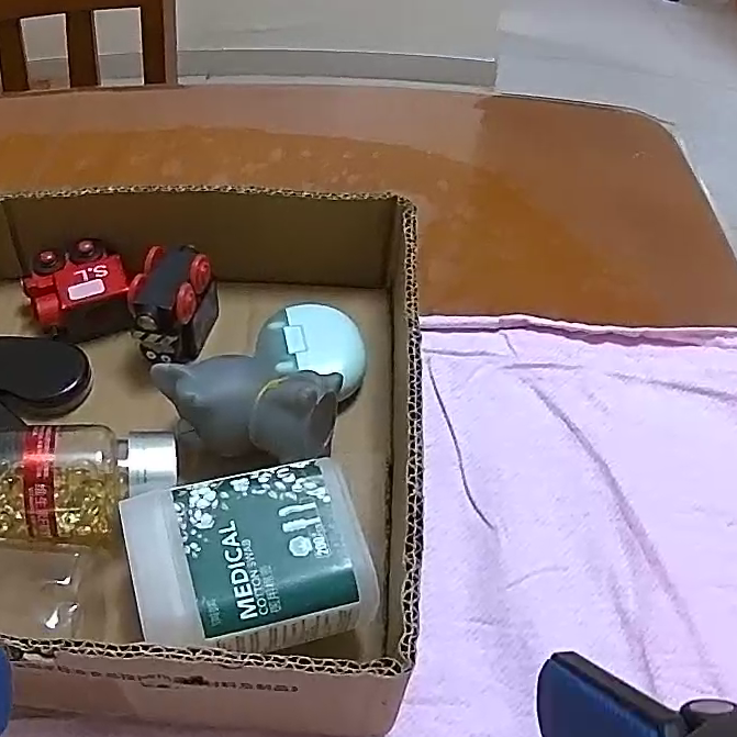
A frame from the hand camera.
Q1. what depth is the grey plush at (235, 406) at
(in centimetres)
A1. 33.1 cm

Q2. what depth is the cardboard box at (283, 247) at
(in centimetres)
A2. 41.5 cm

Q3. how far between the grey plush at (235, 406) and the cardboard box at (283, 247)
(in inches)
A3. 4.9 in

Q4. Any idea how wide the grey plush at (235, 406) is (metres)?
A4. 0.041 m

